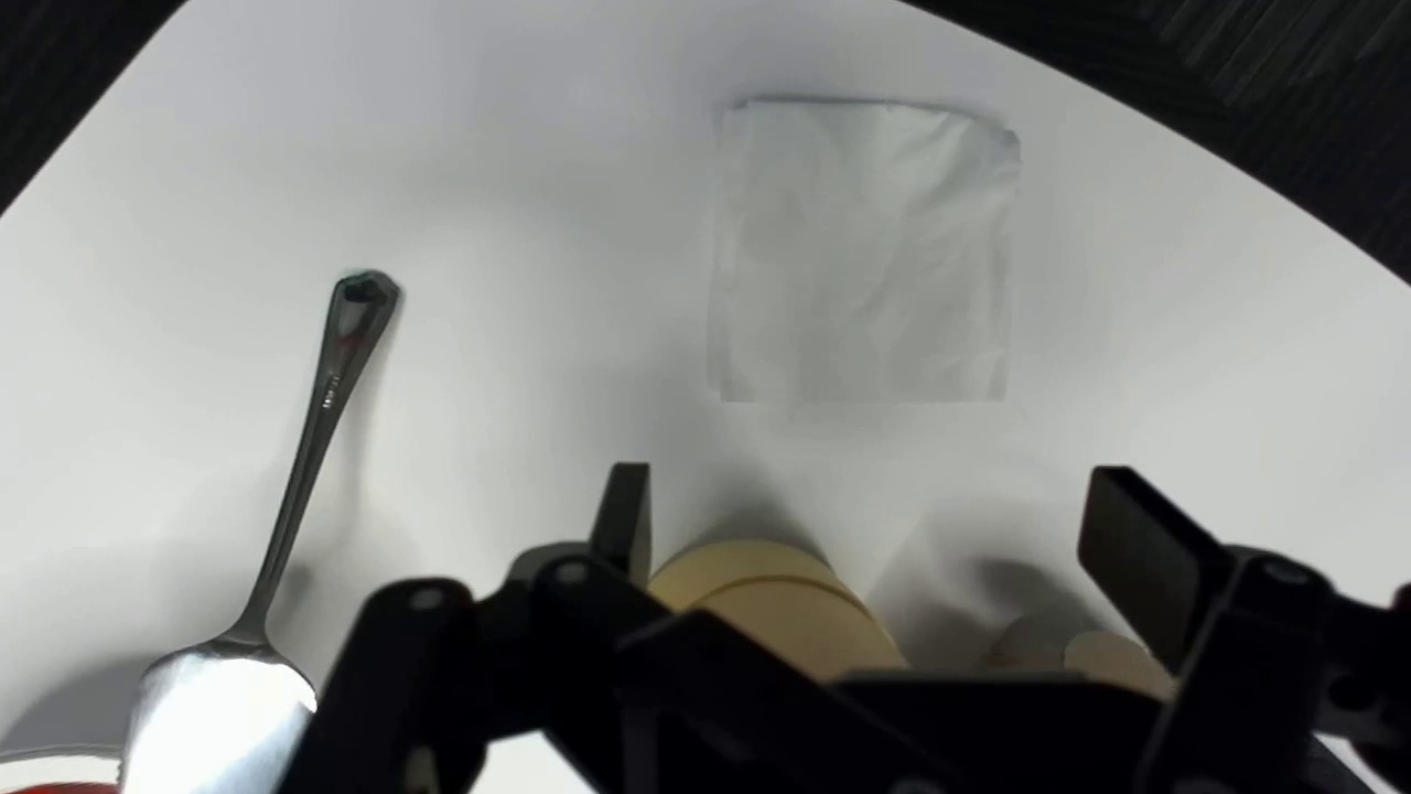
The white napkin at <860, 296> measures 11.1 cm across.
